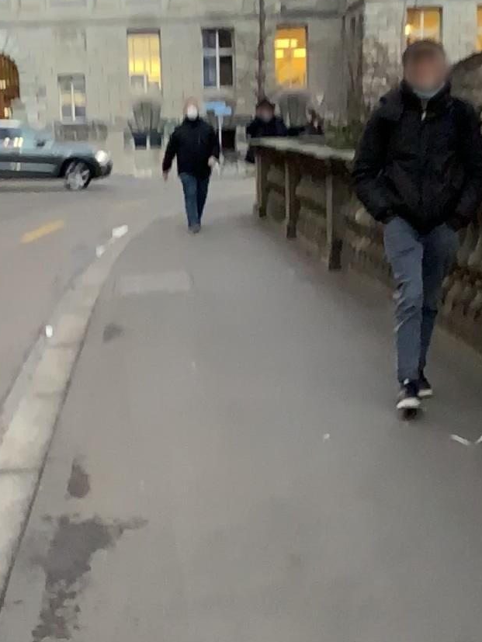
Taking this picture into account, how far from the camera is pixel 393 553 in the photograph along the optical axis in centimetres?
401

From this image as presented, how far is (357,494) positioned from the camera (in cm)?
454

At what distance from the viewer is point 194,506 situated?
14.8ft

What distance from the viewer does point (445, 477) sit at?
15.4 feet

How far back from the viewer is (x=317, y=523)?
4.29 m
